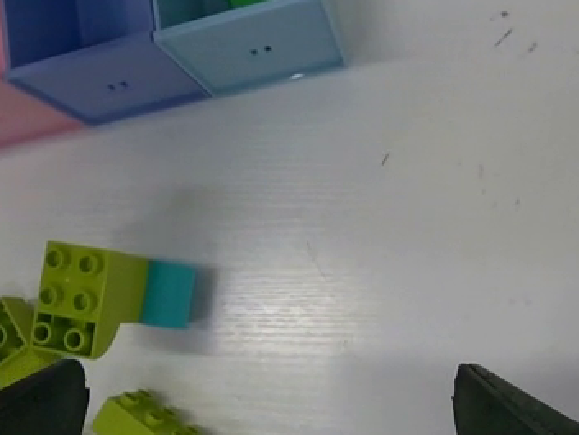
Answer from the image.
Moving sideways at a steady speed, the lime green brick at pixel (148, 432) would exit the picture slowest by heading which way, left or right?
Right.
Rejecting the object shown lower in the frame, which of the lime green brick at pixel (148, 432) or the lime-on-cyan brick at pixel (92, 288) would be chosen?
The lime-on-cyan brick.
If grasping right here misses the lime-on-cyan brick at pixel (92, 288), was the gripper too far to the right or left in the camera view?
Right.
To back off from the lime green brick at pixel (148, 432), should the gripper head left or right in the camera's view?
Right.
